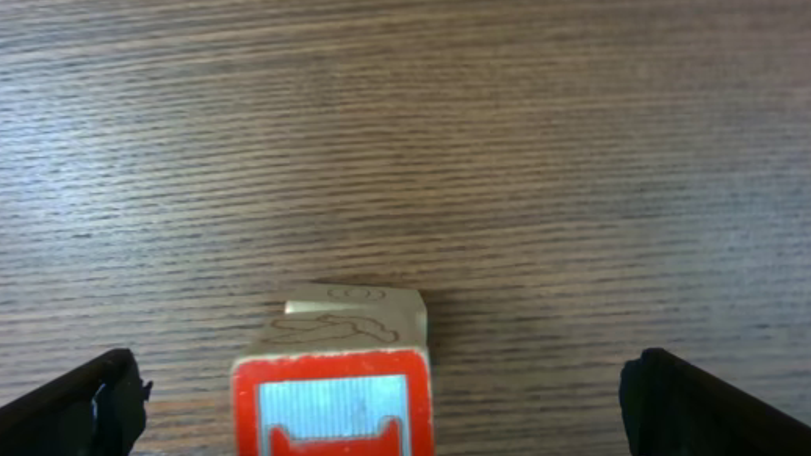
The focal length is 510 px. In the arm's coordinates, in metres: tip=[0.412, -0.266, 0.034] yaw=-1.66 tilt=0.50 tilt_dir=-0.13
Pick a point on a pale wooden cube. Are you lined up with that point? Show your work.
Pale wooden cube: at (315, 303)
Going straight down, the gripper lands at: (388, 376)
Offset right in the picture ≈ -0.015 m
Offset up in the picture ≈ 0.012 m
Picture right, in the arm's axes = (cos(yaw), sin(yaw)) = (cos(-1.66), sin(-1.66)) = (-0.089, -0.996)
Picture up, in the arm's axes = (-sin(yaw), cos(yaw)) = (0.996, -0.089)
Move = offset right × picture right + offset up × picture up = -0.015 × (-0.089, -0.996) + 0.012 × (0.996, -0.089) = (0.013, 0.014) m
Goal = tip + move = (0.412, -0.266) + (0.013, 0.014) = (0.425, -0.252) m
Length of the move = √(0.013² + 0.014²) = 0.019 m
Lined up (within 0.02 m)? 0.019 < 0.02, so yes
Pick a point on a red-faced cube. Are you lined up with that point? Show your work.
Red-faced cube: at (332, 378)
Going straight down, the gripper lands at: (388, 376)
Offset right in the picture ≈ -0.009 m
Offset up in the picture ≈ 0.006 m
Picture right, in the arm's axes = (cos(yaw), sin(yaw)) = (cos(-1.66), sin(-1.66)) = (-0.089, -0.996)
Picture up, in the arm's axes = (-sin(yaw), cos(yaw)) = (0.996, -0.089)
Move = offset right × picture right + offset up × picture up = -0.009 × (-0.089, -0.996) + 0.006 × (0.996, -0.089) = (0.007, 0.008) m
Goal = tip + move = (0.412, -0.266) + (0.007, 0.008) = (0.419, -0.258) m
Length of the move = √(0.007² + 0.008²) = 0.011 m
Lined up (within 0.02 m)? 0.011 < 0.02, so yes
